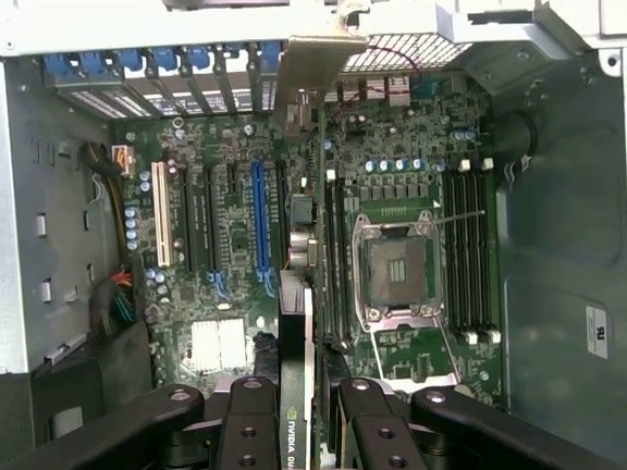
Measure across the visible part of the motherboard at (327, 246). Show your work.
Physical span ≈ 31.4 cm
Edge pixels: (130, 256), (494, 238)
Span in pixels = √((494 − 130)² + (256 − 238)²) = 364 px
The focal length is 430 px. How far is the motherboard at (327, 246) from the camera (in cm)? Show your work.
Depth = focal length × physical span ÷ span in pixels = 430 × 31.4 ÷ 364 = 37.1 cm
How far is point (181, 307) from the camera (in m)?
0.366
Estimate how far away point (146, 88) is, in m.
0.276
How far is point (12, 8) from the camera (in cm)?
24.2
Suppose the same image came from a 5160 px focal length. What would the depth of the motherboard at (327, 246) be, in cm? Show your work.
Depth = focal length × physical span ÷ span in pixels = 5160 × 31.4 ÷ 364 = 445.1 cm
